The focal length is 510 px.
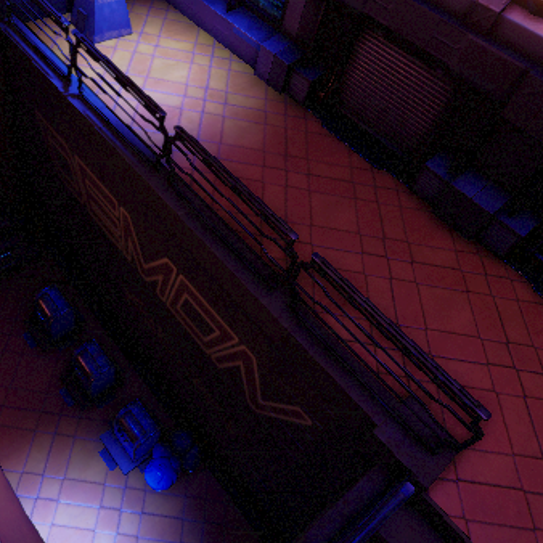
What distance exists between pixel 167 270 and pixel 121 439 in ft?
14.3

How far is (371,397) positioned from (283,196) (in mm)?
3953

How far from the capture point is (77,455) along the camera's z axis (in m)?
11.2

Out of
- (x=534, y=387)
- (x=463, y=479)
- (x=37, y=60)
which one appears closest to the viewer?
(x=463, y=479)

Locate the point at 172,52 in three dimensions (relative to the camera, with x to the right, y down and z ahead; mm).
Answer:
(-2333, -5128, 11416)

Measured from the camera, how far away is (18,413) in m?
11.3

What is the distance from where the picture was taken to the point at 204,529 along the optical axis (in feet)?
36.6

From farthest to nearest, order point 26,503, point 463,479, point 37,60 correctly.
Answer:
point 26,503 → point 37,60 → point 463,479

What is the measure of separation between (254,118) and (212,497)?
27.0ft

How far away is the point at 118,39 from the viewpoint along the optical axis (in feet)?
36.9

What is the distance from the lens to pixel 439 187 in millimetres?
9898

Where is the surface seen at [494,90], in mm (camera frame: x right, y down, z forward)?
(3417, -2871, 8393)

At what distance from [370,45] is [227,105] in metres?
3.05

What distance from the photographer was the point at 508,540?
271 inches

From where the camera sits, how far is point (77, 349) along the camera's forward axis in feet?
37.4

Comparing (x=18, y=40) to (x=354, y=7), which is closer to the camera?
(x=354, y=7)

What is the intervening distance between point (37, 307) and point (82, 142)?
4.66 meters

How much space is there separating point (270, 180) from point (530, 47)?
450 centimetres

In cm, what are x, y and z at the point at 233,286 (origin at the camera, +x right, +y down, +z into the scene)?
(-63, 21, 795)

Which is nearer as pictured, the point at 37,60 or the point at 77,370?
the point at 37,60

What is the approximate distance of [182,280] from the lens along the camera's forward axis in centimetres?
922

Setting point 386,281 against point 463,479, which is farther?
point 386,281

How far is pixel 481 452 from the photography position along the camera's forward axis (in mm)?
7473
